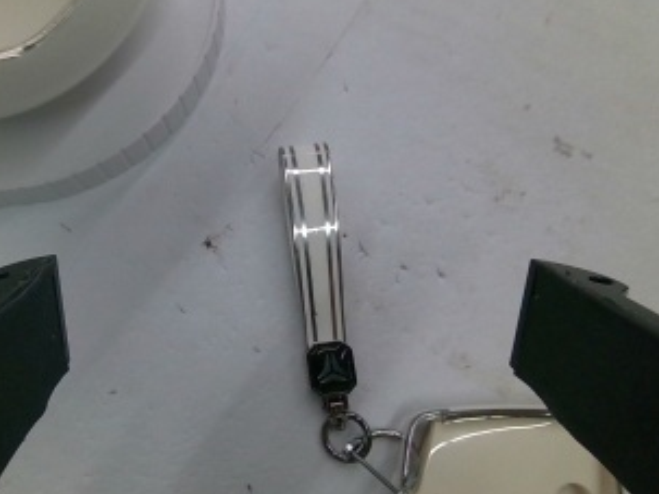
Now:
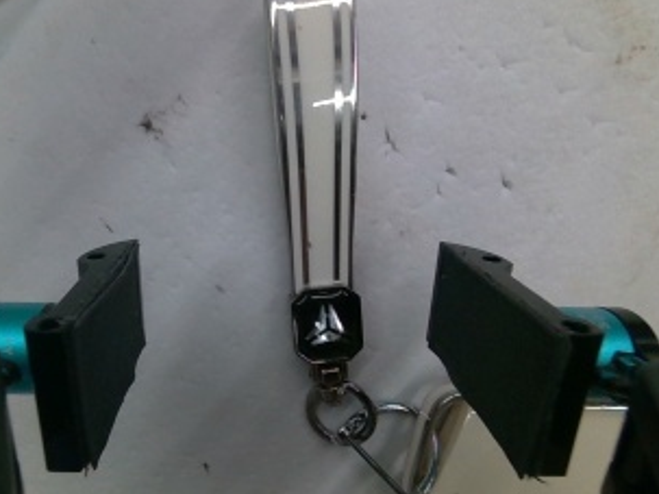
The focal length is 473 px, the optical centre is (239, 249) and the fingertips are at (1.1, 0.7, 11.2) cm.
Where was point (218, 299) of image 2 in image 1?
[256, 357]
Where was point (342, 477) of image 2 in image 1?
[353, 490]
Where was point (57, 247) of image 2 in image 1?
[146, 323]
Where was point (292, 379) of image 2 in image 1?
[311, 414]
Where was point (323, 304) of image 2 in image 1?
[327, 354]
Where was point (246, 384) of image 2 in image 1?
[277, 418]
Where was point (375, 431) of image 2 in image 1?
[371, 449]
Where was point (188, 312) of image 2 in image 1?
[235, 367]
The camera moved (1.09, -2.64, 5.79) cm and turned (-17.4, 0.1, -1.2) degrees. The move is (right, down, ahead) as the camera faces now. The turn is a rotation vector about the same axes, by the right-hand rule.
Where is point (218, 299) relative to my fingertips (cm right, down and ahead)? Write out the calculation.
Match in image 1: (256, 357)
Lens distortion: small
Corrected for the turn = (256, 357) rotated by (17.4, -0.1, 1.2) degrees = (254, 212)
Shift in y = 212 − 299 = -87 px
Pixels from centre = 212 − 249 = -37 px
Depth = (focal length × move down − pixels from centre × move ahead) ÷ shift = (473 × (-2.64) − (-37) × 5.79) ÷ (-87) = (-1248.72 − (-214.23)) ÷ (-87) = -1034.49 ÷ (-87) = 11.9 cm
Right of the camera = (x − centre x) × depth ÷ focal length = (218 − 239) × 11.9 ÷ 473 = -0.5 cm
Down from the camera = (y − centre y) × depth ÷ focal length = (299 − 249) × 11.9 ÷ 473 = 1.3 cm
Offset = (right, down, depth) − fingertips = (-0.5, 1.3, 11.9) − (1.1, 0.7, 11.2) = (-1.6, 0.6, 0.7) cm
Between the fingers? maybe
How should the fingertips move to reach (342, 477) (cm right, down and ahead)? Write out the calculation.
Match in image 1: (353, 490)
Lens distortion: small
Corrected for the turn = (353, 490) rotated by (17.4, -0.1, 1.2) degrees = (338, 331)
Shift in y = 331 − 477 = -146 px
Pixels from centre = 331 − 249 = 82 px
Depth = (focal length × move down − pixels from centre × move ahead) ÷ shift = (473 × (-2.64) − 82 × 5.79) ÷ (-146) = (-1248.72 − 474.78) ÷ (-146) = -1723.5 ÷ (-146) = 11.8 cm
Right of the camera = (x − centre x) × depth ÷ focal length = (342 − 239) × 11.8 ÷ 473 = 2.6 cm
Down from the camera = (y − centre y) × depth ÷ focal length = (477 − 249) × 11.8 ÷ 473 = 5.7 cm
Offset = (right, down, depth) − fingertips = (2.6, 5.7, 11.8) − (1.1, 0.7, 11.2) = (1.5, 5.0, 0.6) cm
Between the fingers? no
